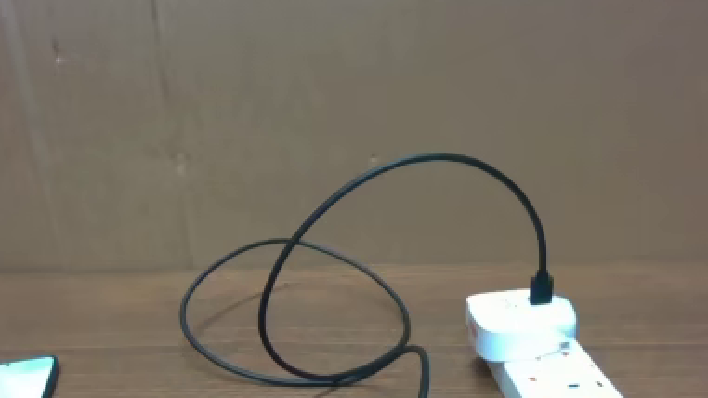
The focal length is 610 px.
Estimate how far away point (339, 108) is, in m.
0.570
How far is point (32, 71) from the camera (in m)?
0.573
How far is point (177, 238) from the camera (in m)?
0.640
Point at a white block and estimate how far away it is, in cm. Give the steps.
Position in the image: (519, 322)
Edge pixels: (471, 330), (577, 318)
Apparent size = sqrt((577 - 471)^2 + (330 - 318)^2) = 107 px
True size: about 7.1 cm
Depth = focal length * true size / apparent size = 610 * 7.1 / 107 = 40.5 cm
